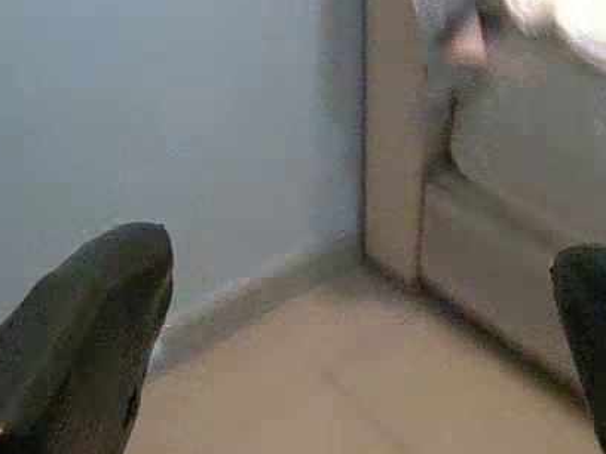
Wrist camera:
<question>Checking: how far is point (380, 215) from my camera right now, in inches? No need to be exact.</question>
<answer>approximately 43in</answer>
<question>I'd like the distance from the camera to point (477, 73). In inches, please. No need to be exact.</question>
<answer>approximately 32in</answer>
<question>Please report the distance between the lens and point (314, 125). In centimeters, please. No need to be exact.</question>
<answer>approximately 98cm</answer>
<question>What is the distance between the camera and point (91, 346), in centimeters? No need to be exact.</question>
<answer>approximately 7cm</answer>
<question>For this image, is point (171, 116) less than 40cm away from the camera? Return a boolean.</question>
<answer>false</answer>
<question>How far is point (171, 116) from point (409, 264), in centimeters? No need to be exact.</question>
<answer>approximately 49cm</answer>
